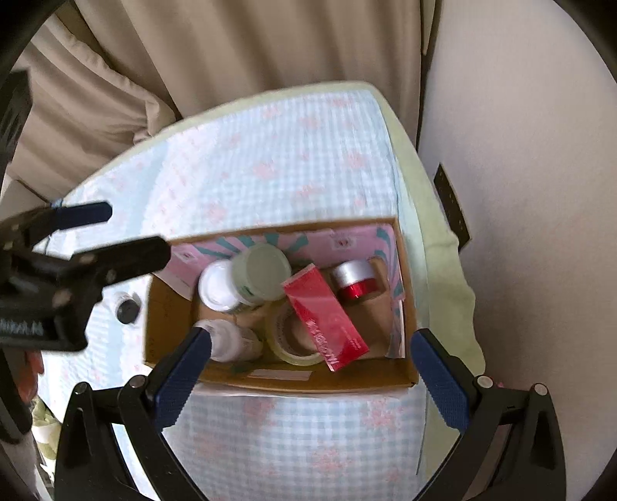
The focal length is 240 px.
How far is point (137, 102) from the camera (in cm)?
48.2
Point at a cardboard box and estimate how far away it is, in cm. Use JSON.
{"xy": [172, 313], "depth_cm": 28.1}
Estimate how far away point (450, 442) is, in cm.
19.3
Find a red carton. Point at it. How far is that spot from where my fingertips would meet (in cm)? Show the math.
Where the fingertips would meet: at (311, 328), depth ≈ 12.9 cm
Red carton: at (339, 343), depth ≈ 19.2 cm
Ahead = object depth - fingertip depth = 19.2 - 12.9 = 6.3 cm
Right of the fingertips ≈ 2.4 cm
Down from the fingertips ≈ 3.2 cm
Total distance = sqrt(ahead^2 + right^2 + down^2) = sqrt(6.3^2 + 2.4^2 + 3.2^2) = 7.5 cm
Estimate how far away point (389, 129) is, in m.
0.384
